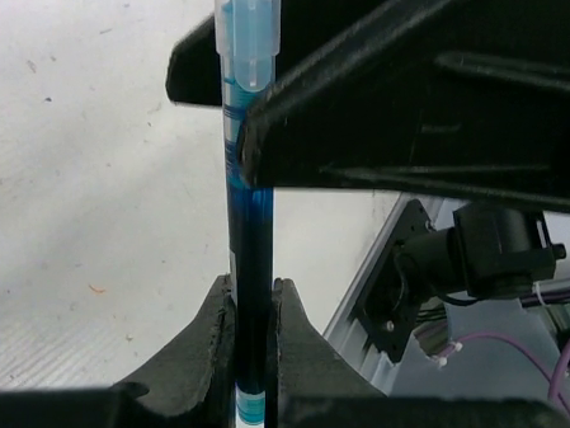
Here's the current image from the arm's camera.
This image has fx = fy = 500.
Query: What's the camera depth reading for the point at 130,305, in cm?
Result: About 28.2 centimetres
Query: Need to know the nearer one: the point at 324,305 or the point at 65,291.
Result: The point at 65,291
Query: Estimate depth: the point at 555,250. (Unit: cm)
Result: About 38.6 centimetres
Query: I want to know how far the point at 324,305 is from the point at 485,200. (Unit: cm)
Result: About 32.5 centimetres
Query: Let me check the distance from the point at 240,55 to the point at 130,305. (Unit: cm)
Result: About 22.7 centimetres
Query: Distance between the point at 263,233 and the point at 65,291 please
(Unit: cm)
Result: About 19.0 centimetres
